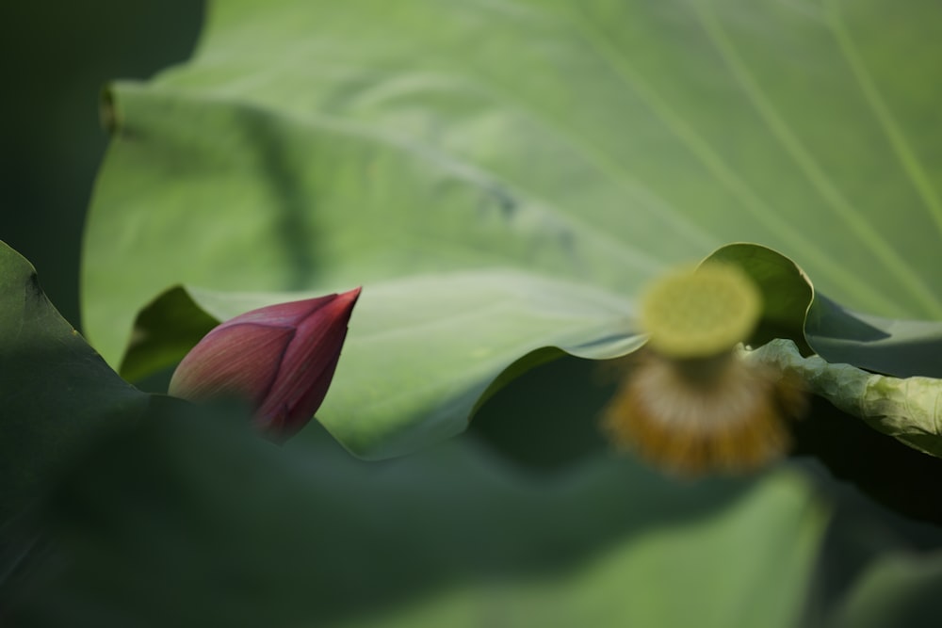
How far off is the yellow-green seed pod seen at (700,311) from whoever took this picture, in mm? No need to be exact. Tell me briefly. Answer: Looks like 553 mm.
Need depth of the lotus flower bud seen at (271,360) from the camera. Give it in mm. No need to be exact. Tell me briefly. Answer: 531 mm.
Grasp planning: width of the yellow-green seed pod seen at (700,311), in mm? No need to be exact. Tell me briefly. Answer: About 46 mm.
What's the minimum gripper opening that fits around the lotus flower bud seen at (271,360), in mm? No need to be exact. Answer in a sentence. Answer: I'd put it at 45 mm.
